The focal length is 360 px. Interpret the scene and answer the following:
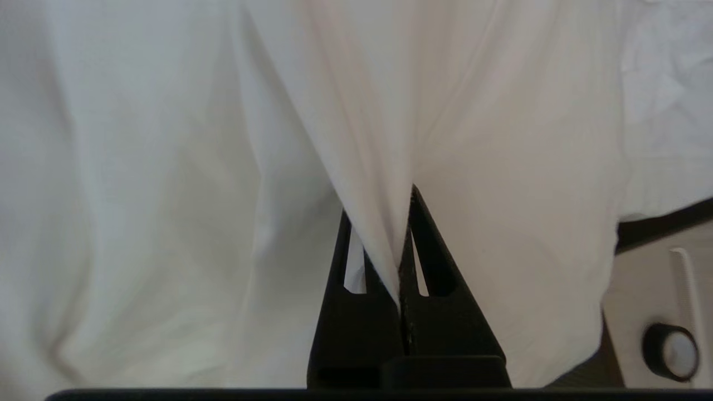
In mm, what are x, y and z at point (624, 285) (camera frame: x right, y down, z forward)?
(295, 91, 393)

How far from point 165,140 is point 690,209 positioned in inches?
22.20

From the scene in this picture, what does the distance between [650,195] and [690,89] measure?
0.361 ft

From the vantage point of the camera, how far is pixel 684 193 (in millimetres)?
389

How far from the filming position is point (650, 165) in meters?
0.37

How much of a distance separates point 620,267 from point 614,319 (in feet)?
0.19

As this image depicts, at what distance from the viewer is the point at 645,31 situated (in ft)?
1.00

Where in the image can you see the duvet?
(368, 139)

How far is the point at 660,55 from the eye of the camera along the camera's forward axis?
32.4cm

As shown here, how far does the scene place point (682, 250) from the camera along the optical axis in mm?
420

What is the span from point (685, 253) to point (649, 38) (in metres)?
0.27

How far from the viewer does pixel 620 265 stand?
1.300 ft

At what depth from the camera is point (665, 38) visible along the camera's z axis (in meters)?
0.31

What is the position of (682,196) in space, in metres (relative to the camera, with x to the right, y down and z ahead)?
(0.356, -0.007, 0.391)

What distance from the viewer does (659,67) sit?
33.2 cm
